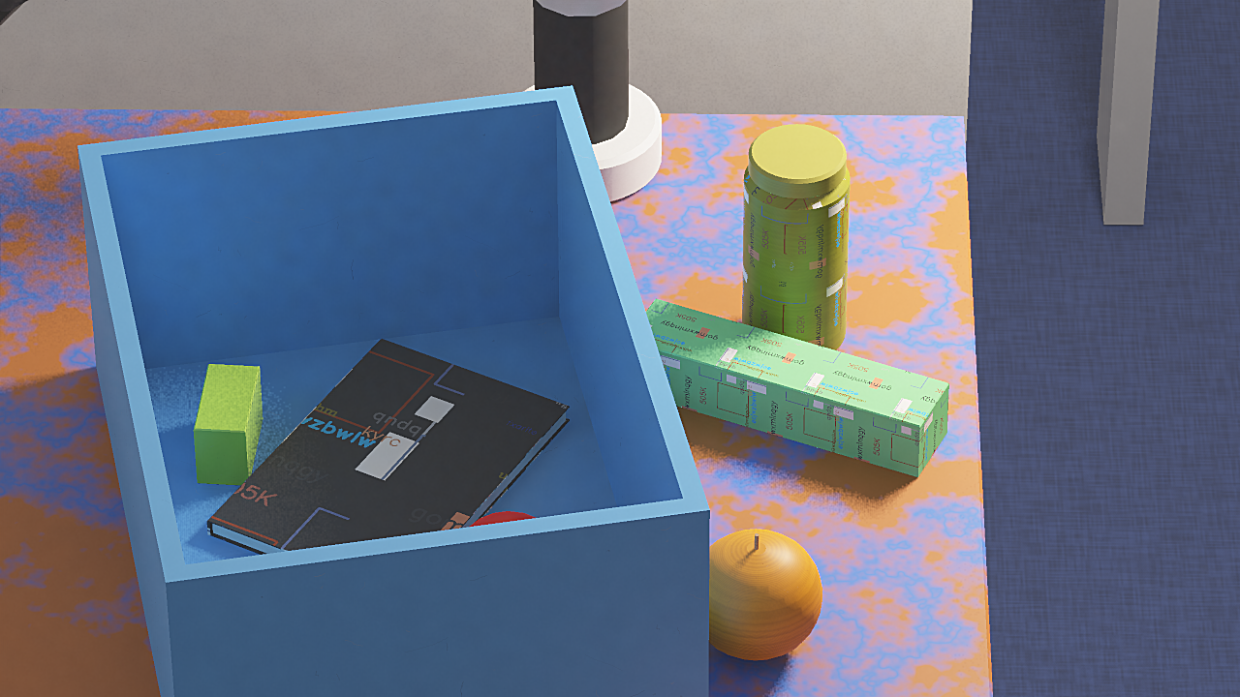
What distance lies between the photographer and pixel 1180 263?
4882 mm

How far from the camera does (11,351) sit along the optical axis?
3.353 m

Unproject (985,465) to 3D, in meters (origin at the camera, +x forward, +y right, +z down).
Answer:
(4.666, 0.314, 0.100)

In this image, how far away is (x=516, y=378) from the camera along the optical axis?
3326 mm

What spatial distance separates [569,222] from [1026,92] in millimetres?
1858

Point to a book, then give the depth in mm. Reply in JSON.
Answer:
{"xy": [390, 456], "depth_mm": 3252}

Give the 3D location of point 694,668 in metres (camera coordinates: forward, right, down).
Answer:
(3.047, 0.042, 0.179)

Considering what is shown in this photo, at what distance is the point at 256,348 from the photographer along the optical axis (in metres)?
3.342

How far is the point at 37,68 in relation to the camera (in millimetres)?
3700

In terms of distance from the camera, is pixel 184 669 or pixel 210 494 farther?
pixel 210 494

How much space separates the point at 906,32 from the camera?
366.7 centimetres

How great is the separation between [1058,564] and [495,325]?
1.294 meters

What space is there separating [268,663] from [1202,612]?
5.513ft

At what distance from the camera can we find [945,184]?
11.422 feet

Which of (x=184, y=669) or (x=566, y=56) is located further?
(x=566, y=56)

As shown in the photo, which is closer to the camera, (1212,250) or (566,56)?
(566,56)

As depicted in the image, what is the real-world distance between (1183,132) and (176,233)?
193.4cm

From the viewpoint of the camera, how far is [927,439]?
10.670 ft
